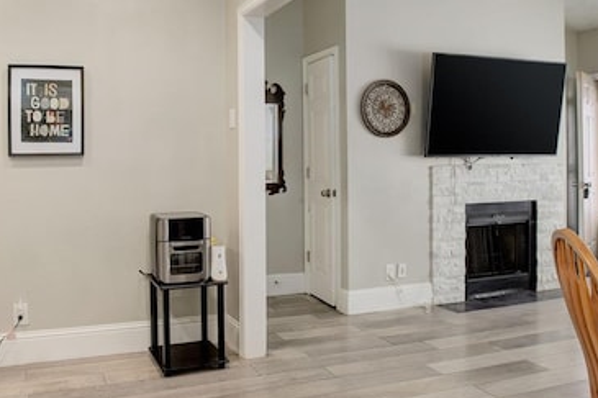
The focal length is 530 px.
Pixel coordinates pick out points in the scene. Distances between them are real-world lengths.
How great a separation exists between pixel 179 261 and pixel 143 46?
1442 millimetres

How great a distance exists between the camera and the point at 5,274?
3128 mm

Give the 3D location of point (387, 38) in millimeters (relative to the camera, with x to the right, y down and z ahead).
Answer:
(744, -1386, 4646)

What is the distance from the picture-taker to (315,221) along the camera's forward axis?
5054 millimetres

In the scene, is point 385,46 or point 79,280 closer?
point 79,280

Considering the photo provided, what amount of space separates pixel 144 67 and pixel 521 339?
3225mm

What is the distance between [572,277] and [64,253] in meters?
2.78

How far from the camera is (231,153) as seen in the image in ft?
11.7

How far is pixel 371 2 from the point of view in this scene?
4.54 meters

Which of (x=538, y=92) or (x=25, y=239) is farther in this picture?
(x=538, y=92)

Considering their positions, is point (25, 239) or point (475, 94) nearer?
point (25, 239)

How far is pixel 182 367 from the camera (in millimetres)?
3125

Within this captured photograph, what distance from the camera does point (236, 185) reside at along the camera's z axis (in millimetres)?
3506

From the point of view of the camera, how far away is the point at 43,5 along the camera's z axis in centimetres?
313

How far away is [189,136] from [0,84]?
48.6 inches

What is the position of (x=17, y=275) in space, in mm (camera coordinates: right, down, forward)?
(-1748, 479, 3154)

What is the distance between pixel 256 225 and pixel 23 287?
1.50 meters

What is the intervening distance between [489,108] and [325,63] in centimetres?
151

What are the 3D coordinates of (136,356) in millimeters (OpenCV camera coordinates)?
(-1050, 1010, 3404)

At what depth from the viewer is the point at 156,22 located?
11.3ft

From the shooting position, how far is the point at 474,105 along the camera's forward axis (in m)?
4.89
